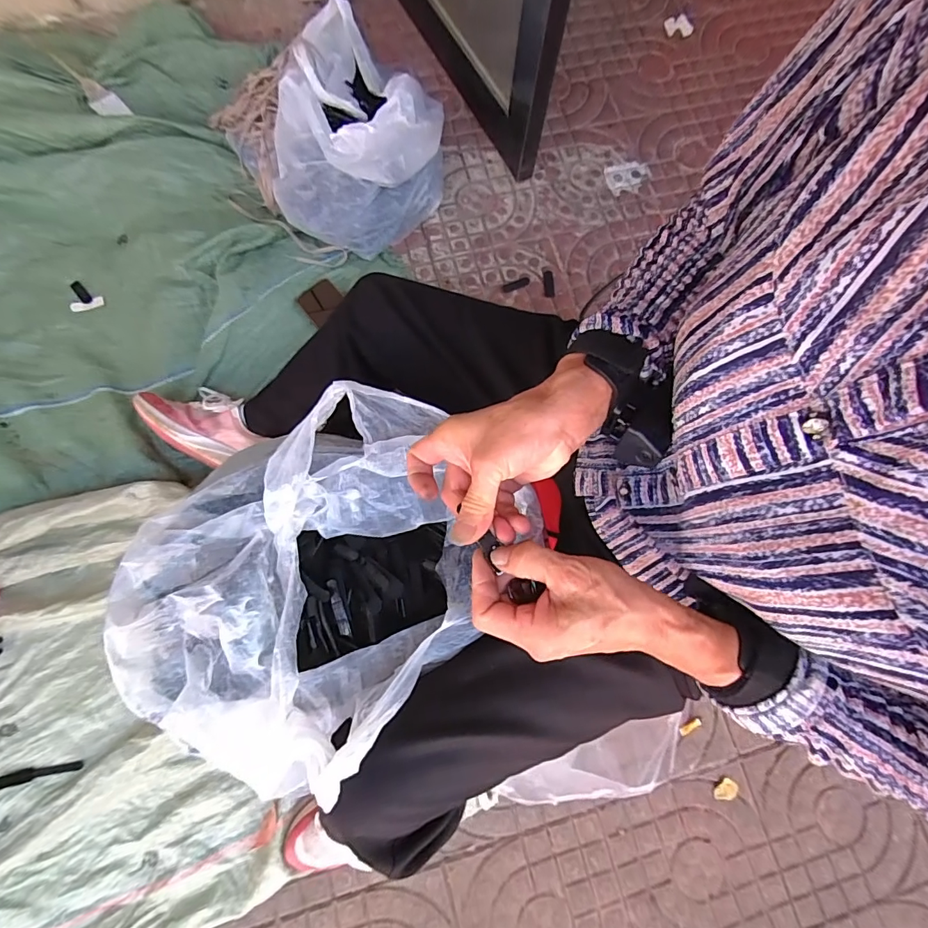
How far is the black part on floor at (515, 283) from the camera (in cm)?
90.8
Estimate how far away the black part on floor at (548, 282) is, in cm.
91.4
